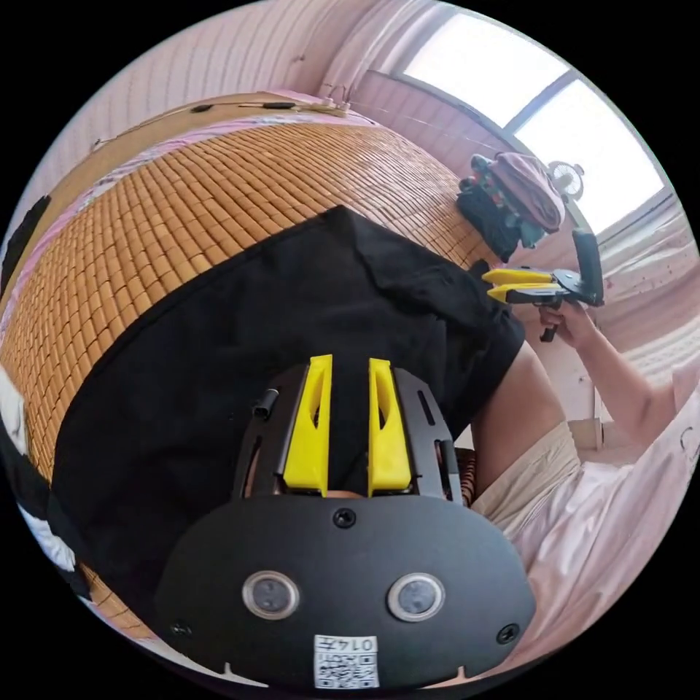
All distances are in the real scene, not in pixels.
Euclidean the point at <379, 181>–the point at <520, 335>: 46.9 centimeters
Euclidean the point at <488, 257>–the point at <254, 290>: 57.8 centimeters
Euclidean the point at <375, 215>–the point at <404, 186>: 22.9 centimeters
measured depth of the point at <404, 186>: 42.9 centimeters
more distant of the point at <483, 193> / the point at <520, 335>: the point at <483, 193>
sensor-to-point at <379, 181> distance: 39.5 centimeters
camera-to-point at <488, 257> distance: 45.7 centimeters
